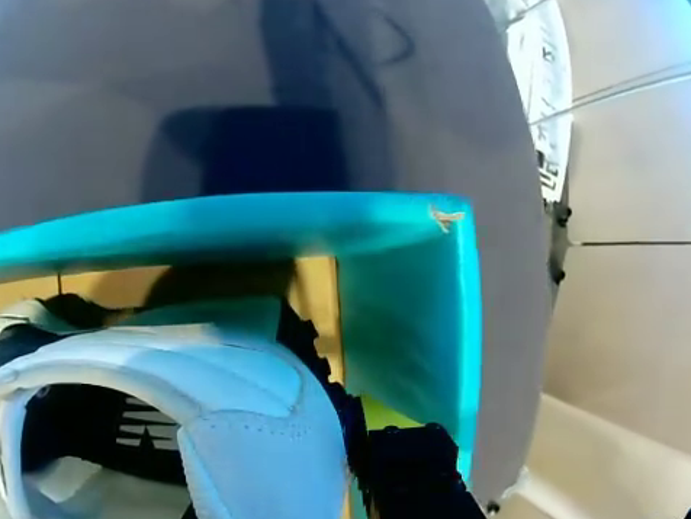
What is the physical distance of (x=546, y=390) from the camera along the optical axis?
1.14m

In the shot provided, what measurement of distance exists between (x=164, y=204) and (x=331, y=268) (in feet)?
0.50

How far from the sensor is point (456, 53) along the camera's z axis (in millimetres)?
257

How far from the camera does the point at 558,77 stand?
1075 mm

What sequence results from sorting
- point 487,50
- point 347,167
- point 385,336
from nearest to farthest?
1. point 385,336
2. point 347,167
3. point 487,50

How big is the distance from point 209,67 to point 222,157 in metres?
0.08

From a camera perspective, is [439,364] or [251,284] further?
[251,284]

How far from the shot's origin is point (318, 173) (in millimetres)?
215

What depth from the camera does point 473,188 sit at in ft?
0.83

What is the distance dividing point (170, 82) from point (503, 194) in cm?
30.7

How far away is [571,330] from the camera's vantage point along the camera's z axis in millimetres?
1099

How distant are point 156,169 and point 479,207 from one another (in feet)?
0.87

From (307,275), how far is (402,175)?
0.357 ft

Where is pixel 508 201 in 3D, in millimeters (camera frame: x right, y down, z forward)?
(159, -58, 266)

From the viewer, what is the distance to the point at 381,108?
23.0cm

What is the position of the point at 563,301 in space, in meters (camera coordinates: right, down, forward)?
(1.043, 0.181, 1.185)

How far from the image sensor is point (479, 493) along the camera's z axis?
0.26m

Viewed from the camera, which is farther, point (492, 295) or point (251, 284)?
point (492, 295)

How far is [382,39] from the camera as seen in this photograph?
0.23 m

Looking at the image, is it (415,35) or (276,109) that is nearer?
(276,109)

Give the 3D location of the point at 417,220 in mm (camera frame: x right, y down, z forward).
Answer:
(19, -11, 81)

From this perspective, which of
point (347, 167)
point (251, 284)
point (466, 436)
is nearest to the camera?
point (466, 436)

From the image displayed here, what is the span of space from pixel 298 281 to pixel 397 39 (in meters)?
0.24
